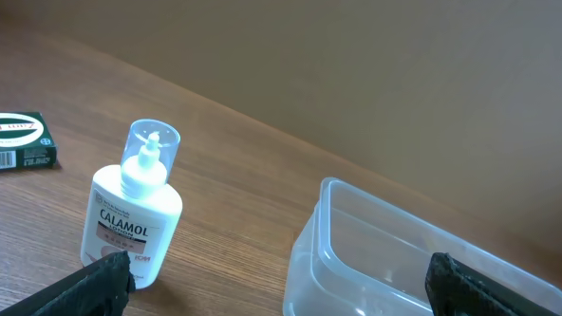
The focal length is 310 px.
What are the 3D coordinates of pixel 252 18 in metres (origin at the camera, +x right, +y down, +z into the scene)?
(-0.049, -0.238, 0.525)

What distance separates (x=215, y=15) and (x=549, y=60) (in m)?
0.591

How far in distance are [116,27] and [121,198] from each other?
1.549 ft

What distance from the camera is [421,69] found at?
557 mm

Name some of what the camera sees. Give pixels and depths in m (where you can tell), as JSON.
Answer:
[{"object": "dark green packet", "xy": [15, 143], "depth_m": 0.276}, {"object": "small clear Calamol bottle", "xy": [139, 220]}]

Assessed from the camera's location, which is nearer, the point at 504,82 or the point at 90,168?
the point at 90,168

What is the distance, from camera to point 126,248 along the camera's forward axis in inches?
8.32

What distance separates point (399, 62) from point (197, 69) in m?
0.368

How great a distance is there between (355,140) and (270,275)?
393 millimetres

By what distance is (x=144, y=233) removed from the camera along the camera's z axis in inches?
8.11

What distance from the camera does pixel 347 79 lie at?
57.2cm

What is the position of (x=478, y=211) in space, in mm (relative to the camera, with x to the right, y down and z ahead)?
(465, 125, 716)

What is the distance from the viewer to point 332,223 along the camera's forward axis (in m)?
0.353

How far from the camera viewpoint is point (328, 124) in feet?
2.031

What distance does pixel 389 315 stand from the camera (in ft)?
0.783

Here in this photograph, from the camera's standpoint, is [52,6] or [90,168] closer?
[90,168]

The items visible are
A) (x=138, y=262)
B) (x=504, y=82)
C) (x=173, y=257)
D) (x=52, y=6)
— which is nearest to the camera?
(x=138, y=262)

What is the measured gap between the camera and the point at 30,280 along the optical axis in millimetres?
217
